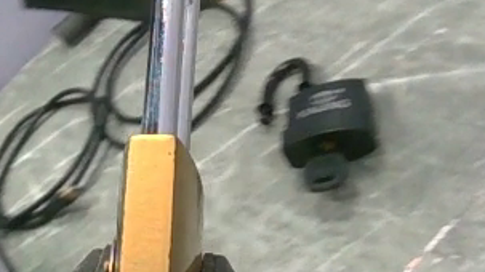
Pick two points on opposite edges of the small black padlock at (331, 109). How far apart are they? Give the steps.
Physical span ≈ 6.1 cm
Edges: (284, 143), (365, 86)
Span in pixels = √((365 - 284)² + (143 - 86)²) = 99 px
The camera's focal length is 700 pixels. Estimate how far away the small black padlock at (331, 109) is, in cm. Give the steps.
Depth = focal length · physical span / span in pixels = 700 · 6.1 / 99 = 43.1 cm
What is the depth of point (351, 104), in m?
0.42
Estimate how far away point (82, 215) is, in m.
0.54
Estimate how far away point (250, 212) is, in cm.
44.8
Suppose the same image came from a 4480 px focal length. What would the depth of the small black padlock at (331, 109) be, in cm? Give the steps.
Depth = focal length · physical span / span in pixels = 4480 · 6.1 / 99 = 276.0 cm
